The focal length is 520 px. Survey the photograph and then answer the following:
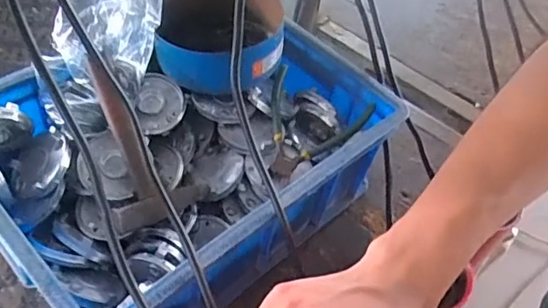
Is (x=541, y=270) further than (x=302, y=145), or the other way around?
(x=541, y=270)

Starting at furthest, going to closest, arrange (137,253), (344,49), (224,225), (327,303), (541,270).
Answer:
(541,270)
(344,49)
(224,225)
(137,253)
(327,303)

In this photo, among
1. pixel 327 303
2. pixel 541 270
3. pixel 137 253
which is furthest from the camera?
pixel 541 270

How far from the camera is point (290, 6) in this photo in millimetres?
824

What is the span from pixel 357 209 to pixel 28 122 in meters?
0.40

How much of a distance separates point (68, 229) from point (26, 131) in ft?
0.36

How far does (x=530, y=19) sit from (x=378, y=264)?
84.6 centimetres

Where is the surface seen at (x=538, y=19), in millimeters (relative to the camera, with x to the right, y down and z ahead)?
(504, -256, 1022)

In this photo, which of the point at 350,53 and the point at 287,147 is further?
the point at 350,53

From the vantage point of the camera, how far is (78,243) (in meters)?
0.48

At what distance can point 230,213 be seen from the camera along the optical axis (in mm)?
558

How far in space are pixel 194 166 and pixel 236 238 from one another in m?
0.18

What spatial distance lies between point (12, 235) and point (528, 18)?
97.2 cm

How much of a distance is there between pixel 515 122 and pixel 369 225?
11.82 inches

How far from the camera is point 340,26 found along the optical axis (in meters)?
0.92

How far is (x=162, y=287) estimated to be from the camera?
0.40 m

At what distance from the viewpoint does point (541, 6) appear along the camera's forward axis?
1041mm

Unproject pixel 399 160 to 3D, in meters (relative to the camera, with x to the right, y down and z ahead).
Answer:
(0.172, 0.009, 0.723)

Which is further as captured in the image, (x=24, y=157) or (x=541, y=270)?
(x=541, y=270)

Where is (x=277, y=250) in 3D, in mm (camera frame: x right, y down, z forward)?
(3, 106, 570)

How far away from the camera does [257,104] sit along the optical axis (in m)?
0.59

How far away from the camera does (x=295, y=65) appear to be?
63.9cm

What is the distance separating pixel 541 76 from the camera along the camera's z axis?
1.253ft
